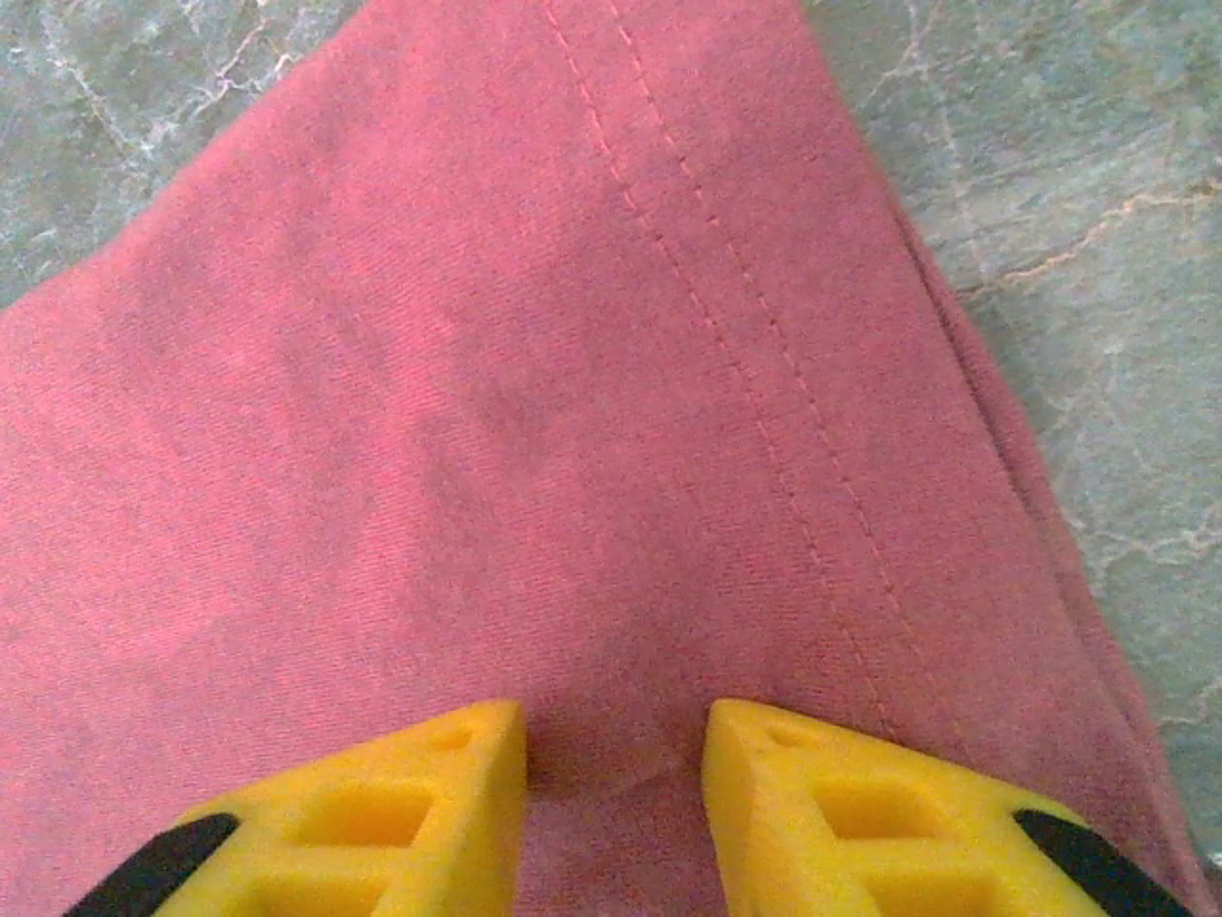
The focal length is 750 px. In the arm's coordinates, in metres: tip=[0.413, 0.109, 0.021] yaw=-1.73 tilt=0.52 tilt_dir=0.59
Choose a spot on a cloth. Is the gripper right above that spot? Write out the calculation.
Cloth: at (541, 367)
Going straight down, the gripper lands at: (625, 729)
Error right in the picture ≈ -0.010 m
Error up in the picture ≈ 0.046 m
Picture right, in the arm's axes = (cos(yaw), sin(yaw)) = (cos(-1.73), sin(-1.73)) = (-0.159, -0.987)
Picture up, in the arm's axes = (-sin(yaw), cos(yaw)) = (0.987, -0.159)
Move = error right × picture right + error up × picture up = -0.010 × (-0.159, -0.987) + 0.046 × (0.987, -0.159) = (0.047, 0.003) m
Target = tip + move = (0.413, 0.109) + (0.047, 0.003) = (0.460, 0.112) m
Distance to move = √(0.047² + 0.003²) = 0.047 m
Lined up (within 0.02 m)? 0.047 ≥ 0.02, so no
